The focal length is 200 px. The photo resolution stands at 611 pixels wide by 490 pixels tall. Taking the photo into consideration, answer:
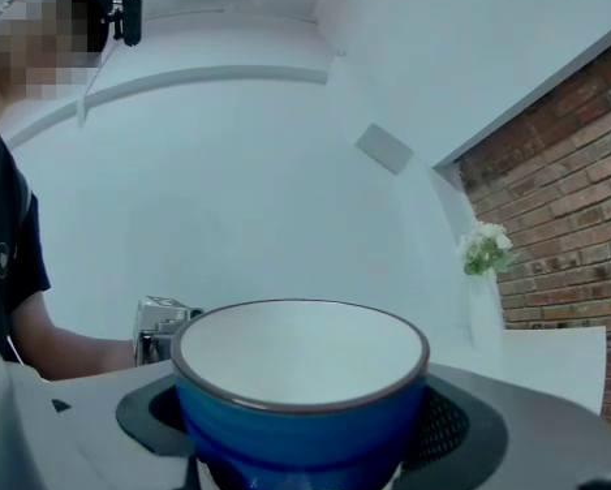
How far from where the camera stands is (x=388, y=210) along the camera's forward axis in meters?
0.747

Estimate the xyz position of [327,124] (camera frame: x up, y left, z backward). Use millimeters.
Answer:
(530, -97, -791)

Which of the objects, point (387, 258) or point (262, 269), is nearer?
point (262, 269)

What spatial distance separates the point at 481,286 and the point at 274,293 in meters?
0.584

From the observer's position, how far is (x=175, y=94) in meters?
0.662

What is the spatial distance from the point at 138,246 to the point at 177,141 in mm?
410

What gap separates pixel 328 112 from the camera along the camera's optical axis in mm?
816

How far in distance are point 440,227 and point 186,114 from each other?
108.5 cm

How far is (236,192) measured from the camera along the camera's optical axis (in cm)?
61.9

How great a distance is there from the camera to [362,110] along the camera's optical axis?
0.701 metres

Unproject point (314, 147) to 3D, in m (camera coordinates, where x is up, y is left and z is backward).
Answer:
(0.385, -0.036, -0.738)

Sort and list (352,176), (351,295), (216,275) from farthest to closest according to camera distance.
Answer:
1. (352,176)
2. (351,295)
3. (216,275)

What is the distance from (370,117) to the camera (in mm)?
673

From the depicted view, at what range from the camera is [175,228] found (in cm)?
54.4

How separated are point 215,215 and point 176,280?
23.0cm

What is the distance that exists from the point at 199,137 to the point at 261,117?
0.839 ft

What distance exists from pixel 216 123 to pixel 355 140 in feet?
1.841

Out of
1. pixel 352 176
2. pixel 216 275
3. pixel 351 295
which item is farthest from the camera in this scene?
pixel 352 176

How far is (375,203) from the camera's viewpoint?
2.424 ft

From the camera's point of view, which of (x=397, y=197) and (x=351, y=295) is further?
(x=397, y=197)

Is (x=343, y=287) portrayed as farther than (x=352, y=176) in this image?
No

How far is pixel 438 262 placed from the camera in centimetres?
66.7

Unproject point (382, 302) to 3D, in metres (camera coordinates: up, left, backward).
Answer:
(-0.201, -0.269, -0.643)
